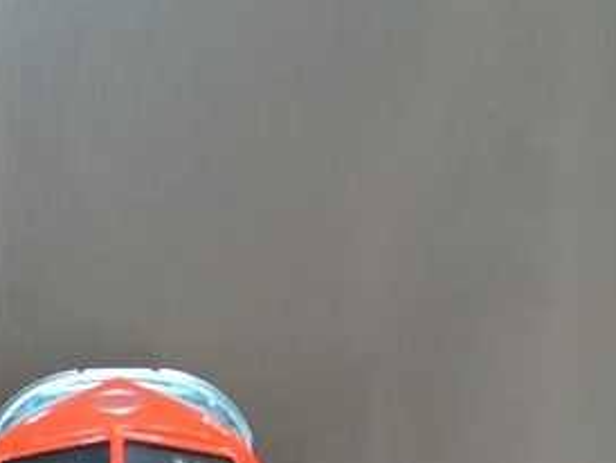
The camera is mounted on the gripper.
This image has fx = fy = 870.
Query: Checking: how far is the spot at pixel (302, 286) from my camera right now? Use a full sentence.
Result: From where the picture was taken, the spot at pixel (302, 286) is about 175 millimeters away.
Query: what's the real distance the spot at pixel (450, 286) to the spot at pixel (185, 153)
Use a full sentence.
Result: The segment joining the spot at pixel (450, 286) and the spot at pixel (185, 153) has a length of 59 millimeters.
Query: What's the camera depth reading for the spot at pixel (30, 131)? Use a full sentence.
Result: Looking through the camera, the spot at pixel (30, 131) is about 164 millimeters away.
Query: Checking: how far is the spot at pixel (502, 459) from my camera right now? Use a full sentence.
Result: From the lens, the spot at pixel (502, 459) is about 184 millimeters away.
